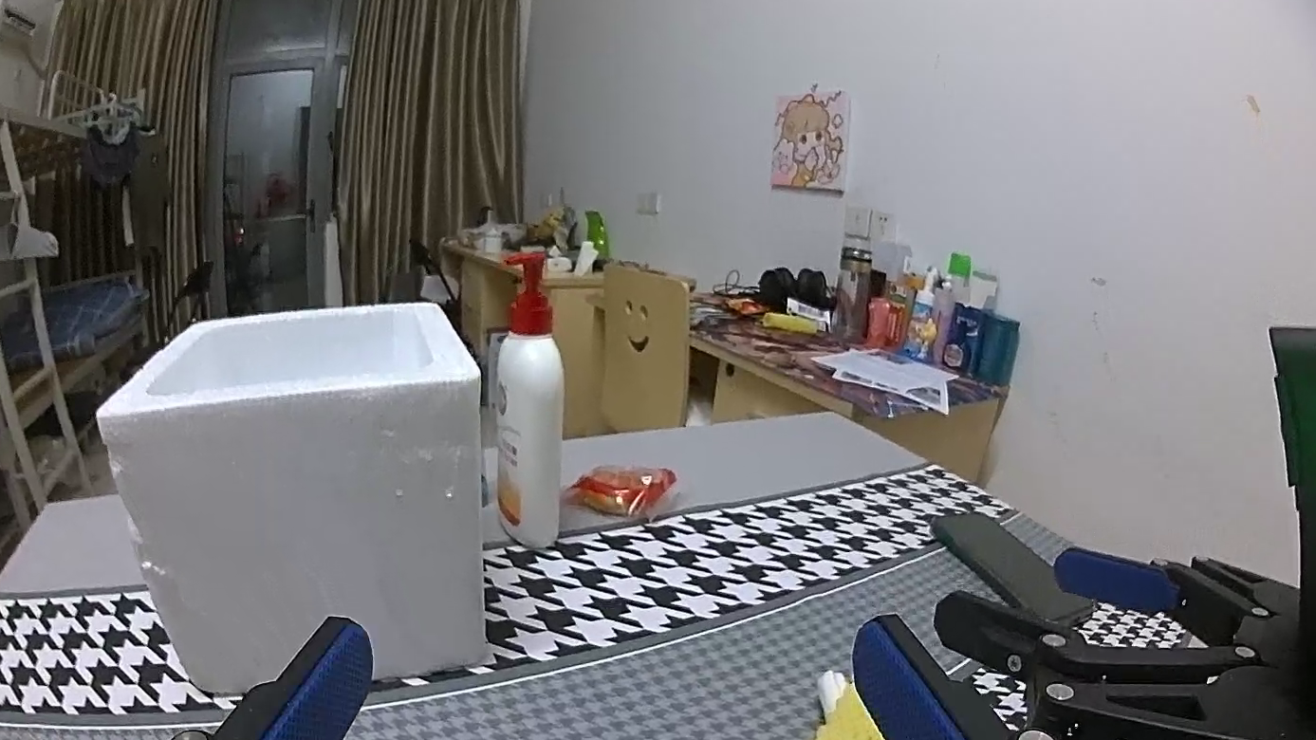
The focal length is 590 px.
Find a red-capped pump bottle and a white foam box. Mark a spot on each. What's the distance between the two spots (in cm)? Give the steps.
Red-capped pump bottle: at (528, 407), depth ≈ 36.6 cm
White foam box: at (303, 491), depth ≈ 22.0 cm
Difference across the image ≈ 8.8 cm
Depth difference = 36.6 - 22.0 = 14.6 cm
Total distance = sqrt(difference across the image^2 + depth difference^2) = sqrt(8.8^2 + 14.6^2) = 17.0 cm
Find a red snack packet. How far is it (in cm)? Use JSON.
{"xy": [621, 490], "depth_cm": 45.4}
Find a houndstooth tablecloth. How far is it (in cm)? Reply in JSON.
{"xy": [701, 559], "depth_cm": 41.1}
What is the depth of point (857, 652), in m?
0.11
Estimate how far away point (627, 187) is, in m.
2.40
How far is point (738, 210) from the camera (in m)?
1.80
